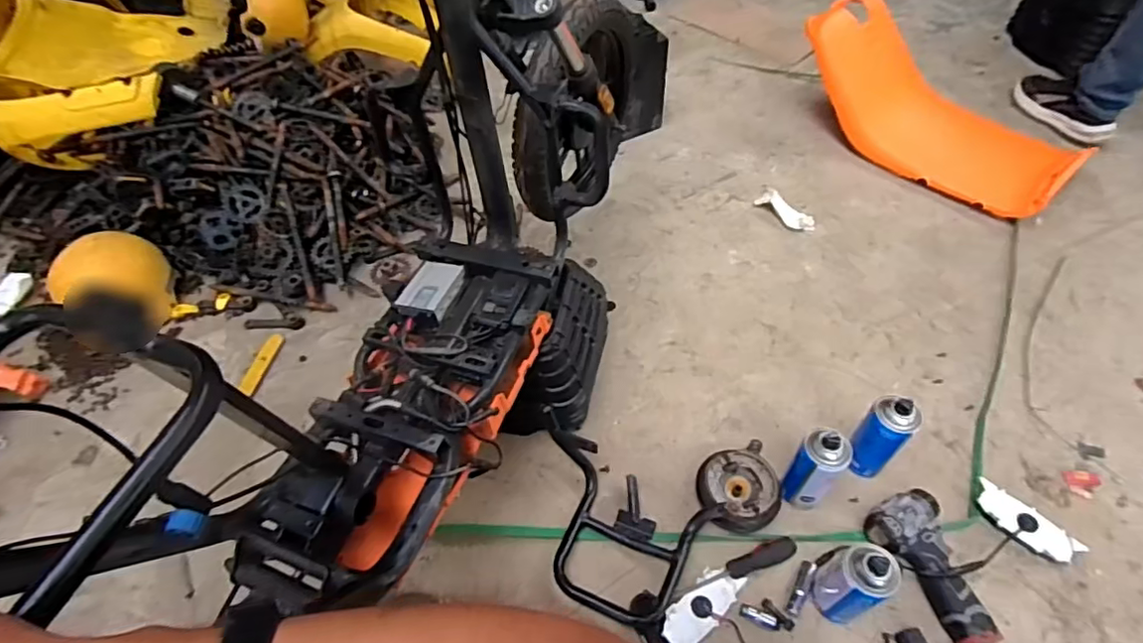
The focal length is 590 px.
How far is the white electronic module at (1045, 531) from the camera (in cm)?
87.1
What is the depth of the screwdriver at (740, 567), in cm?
85.3
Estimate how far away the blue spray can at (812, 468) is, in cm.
86.0
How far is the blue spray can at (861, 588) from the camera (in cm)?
76.6
